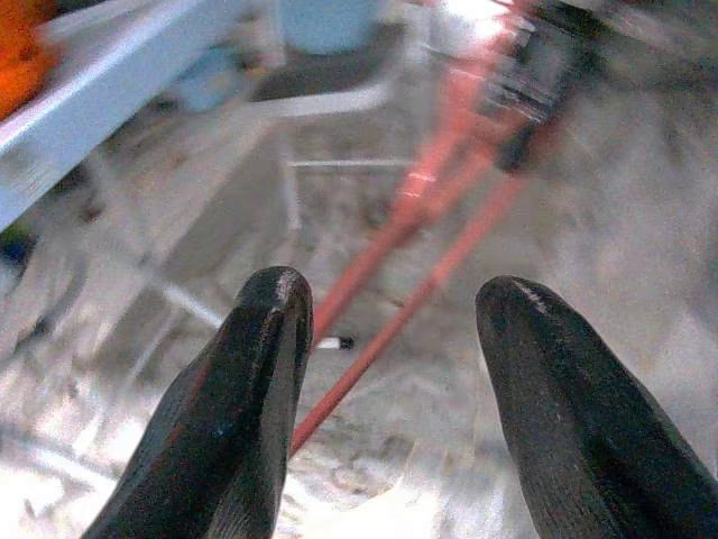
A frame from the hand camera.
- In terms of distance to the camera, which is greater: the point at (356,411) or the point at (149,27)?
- My answer is the point at (356,411).
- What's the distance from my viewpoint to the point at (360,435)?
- Estimated at 874 millimetres.
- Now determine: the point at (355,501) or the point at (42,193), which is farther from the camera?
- The point at (355,501), it's more distant.
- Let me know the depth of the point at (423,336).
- Estimated at 967 millimetres.
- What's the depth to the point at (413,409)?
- It's roughly 878 millimetres from the lens.
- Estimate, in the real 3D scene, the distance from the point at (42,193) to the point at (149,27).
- About 184 millimetres.
